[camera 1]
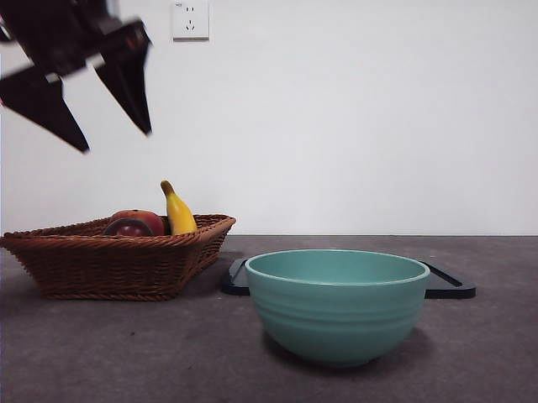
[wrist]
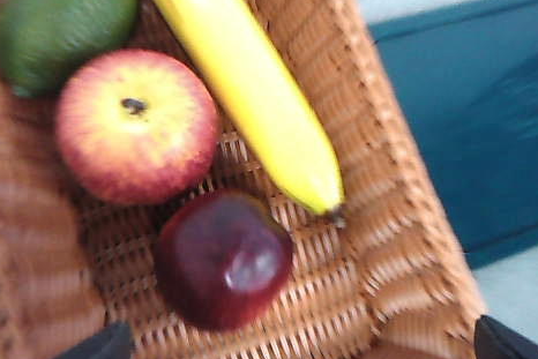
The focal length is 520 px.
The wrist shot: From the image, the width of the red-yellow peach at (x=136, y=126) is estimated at 3 in.
